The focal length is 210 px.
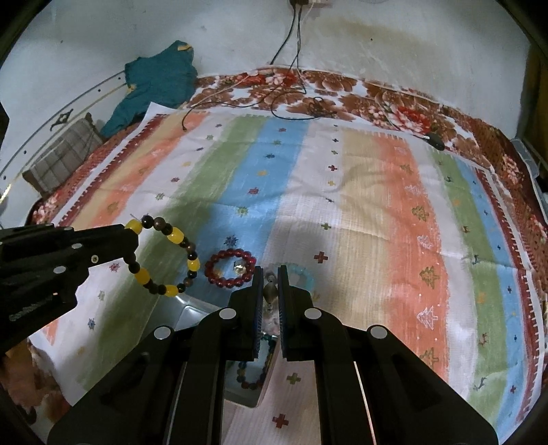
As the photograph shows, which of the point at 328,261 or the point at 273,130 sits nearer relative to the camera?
the point at 328,261

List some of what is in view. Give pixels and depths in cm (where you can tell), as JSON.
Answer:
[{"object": "pale grey bead bracelet", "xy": [269, 291]}, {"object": "grey box", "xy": [192, 307], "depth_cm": 24.7}, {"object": "floral bedspread", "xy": [376, 99], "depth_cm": 62.7}, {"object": "checked cushion", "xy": [65, 153]}, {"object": "dark red bead bracelet", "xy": [229, 267]}, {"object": "teal garment", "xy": [153, 81], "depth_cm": 66.9}]

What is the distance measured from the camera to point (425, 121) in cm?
56.0

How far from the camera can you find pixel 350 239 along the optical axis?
0.317 meters

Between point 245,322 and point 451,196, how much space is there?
0.551m

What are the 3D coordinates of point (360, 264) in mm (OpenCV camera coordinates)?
(129, 61, 290)

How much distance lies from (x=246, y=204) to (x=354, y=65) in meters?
0.794

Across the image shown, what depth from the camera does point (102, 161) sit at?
0.529m

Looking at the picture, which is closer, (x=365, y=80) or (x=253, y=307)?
(x=253, y=307)

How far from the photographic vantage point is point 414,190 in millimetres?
386

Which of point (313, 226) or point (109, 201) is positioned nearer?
point (313, 226)

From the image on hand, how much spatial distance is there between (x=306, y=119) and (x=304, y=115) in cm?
3.5

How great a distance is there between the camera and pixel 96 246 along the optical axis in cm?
8.9

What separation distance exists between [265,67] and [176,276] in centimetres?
92.5

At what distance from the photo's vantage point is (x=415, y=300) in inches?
9.79

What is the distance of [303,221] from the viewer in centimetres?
34.1

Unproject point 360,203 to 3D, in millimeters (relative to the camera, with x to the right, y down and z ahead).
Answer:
(158, -37, 359)

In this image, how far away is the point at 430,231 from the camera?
31.8cm
